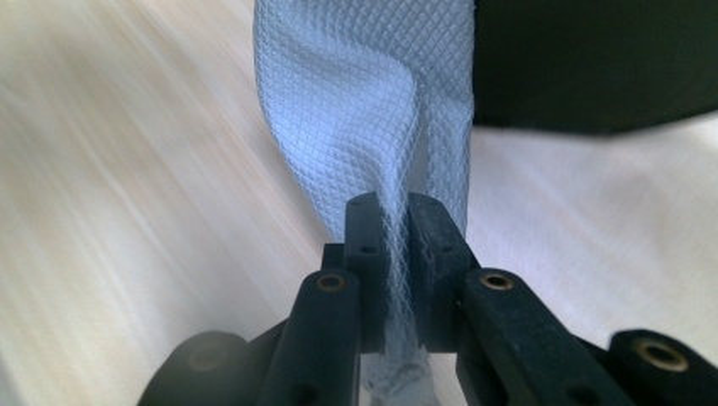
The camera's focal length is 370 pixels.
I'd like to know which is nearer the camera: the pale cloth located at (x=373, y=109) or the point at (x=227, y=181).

The pale cloth located at (x=373, y=109) is closest.

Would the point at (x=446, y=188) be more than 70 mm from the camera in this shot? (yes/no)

yes

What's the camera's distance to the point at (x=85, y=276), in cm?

That's 16.9 cm.

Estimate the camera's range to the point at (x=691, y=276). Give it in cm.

About 14.3 cm from the camera.

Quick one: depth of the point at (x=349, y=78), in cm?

It's roughly 9.8 cm from the lens.

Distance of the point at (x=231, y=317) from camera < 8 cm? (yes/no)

no

